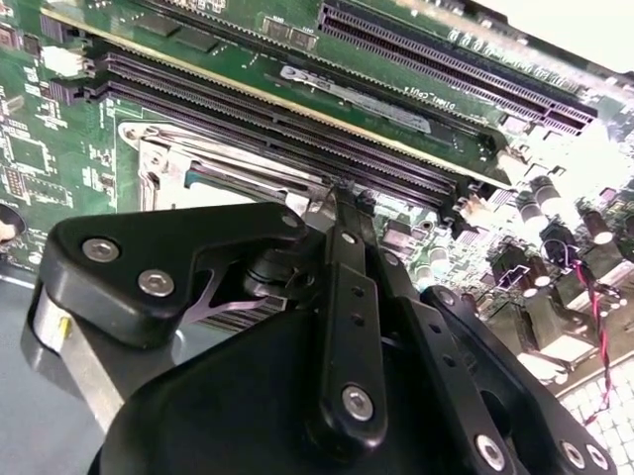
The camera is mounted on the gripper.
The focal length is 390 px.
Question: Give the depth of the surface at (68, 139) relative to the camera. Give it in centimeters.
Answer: Looks like 16.1cm.

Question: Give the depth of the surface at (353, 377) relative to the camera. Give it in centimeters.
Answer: Looks like 6.6cm.

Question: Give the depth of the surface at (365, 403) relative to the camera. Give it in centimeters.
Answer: Looks like 6.3cm.

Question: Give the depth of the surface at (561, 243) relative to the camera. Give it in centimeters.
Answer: Looks like 15.0cm.

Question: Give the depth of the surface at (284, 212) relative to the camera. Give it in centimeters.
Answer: Looks like 11.7cm.

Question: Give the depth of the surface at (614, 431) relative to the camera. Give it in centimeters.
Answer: Looks like 14.7cm.

